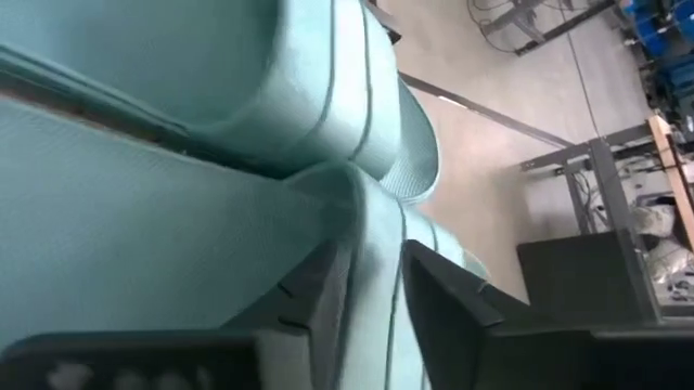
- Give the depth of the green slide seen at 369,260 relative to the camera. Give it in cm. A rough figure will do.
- 10 cm
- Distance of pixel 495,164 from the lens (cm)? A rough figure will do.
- 239 cm
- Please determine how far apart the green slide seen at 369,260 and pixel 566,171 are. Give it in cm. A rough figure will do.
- 297 cm
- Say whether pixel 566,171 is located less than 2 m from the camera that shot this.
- no
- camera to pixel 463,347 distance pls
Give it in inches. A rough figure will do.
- 3 in
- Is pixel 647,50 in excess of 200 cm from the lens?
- yes
